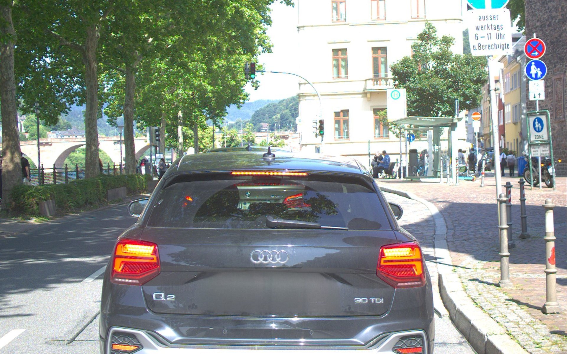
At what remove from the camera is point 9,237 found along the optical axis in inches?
809

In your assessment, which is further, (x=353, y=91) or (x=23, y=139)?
(x=353, y=91)

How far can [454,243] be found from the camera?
1520 centimetres

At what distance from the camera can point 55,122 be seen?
5207 centimetres

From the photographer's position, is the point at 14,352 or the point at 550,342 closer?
the point at 550,342

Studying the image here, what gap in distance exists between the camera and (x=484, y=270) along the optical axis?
1154 centimetres

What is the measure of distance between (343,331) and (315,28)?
65.0 m

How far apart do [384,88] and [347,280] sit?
63.2 meters

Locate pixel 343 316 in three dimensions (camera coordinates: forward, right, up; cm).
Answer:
(489, 30, -69)

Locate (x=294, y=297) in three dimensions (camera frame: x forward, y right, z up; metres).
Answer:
(5.09, 0.07, -0.62)

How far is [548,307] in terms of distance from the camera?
337 inches

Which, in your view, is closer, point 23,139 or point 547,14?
point 23,139

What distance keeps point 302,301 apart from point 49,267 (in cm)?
958

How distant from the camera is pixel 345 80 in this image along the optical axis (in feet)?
226

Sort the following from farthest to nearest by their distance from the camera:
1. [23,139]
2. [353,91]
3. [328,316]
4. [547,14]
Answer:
1. [353,91]
2. [547,14]
3. [23,139]
4. [328,316]

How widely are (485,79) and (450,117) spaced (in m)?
8.61

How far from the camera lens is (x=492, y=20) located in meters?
11.0

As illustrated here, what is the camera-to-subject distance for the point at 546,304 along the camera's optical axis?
8630 mm

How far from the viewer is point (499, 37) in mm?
11045

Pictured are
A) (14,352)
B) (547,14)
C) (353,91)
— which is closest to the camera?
(14,352)

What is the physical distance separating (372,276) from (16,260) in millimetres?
11385

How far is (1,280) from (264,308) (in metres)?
8.44

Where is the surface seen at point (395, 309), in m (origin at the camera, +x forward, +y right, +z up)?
(4.96, 0.56, -0.66)
